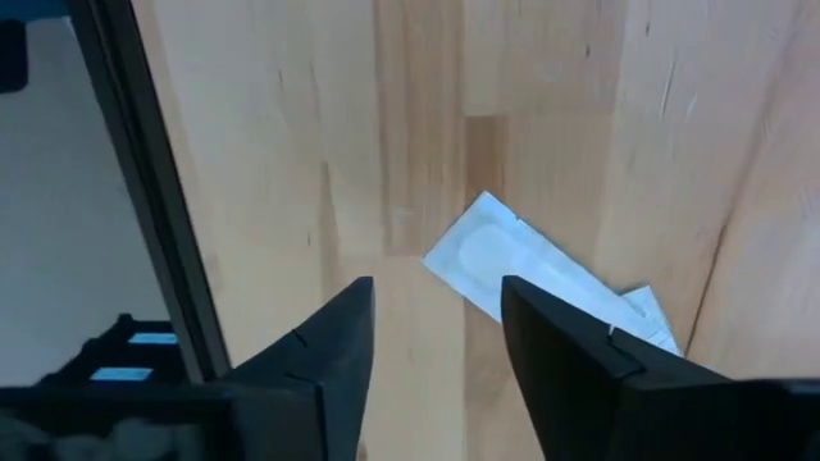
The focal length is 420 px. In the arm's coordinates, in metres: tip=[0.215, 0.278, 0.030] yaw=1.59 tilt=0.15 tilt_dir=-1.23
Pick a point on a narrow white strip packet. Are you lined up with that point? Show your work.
Narrow white strip packet: at (514, 261)
Where the gripper would land: (454, 242)
Gap right in the picture ≈ 0.021 m
Gap up in the picture ≈ -0.006 m
Picture right, in the arm's axes = (cos(yaw), sin(yaw)) = (cos(1.59), sin(1.59)) = (-0.019, 1.000)
Picture up, in the arm's axes = (-sin(yaw), cos(yaw)) = (-1.000, -0.019)
Move = gap right · picture right + gap up · picture up = 0.021 · (-0.019, 1.000) + (-0.006) · (-1.000, -0.019) = (0.006, 0.021) m
Goal = tip + move = (0.215, 0.278) + (0.006, 0.021) = (0.221, 0.299) m
Distance to move = √(0.006² + 0.021²) = 0.022 m
Lined up (within 0.02 m)? 0.022 ≥ 0.02, so no
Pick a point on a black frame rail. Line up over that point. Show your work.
Black frame rail: at (141, 192)
Where the gripper would land: (454, 242)
Gap right in the picture ≈ -0.108 m
Gap up in the picture ≈ 0.013 m
Picture right, in the arm's axes = (cos(yaw), sin(yaw)) = (cos(1.59), sin(1.59)) = (-0.019, 1.000)
Picture up, in the arm's axes = (-sin(yaw), cos(yaw)) = (-1.000, -0.019)
Move = gap right · picture right + gap up · picture up = -0.108 · (-0.019, 1.000) + 0.013 · (-1.000, -0.019) = (-0.011, -0.108) m
Goal = tip + move = (0.215, 0.278) + (-0.011, -0.108) = (0.204, 0.170) m
Distance to move = √((-0.011)² + (-0.108)²) = 0.109 m
Lined up before moving (within 0.02 m)? 0.109 ≥ 0.02, so no
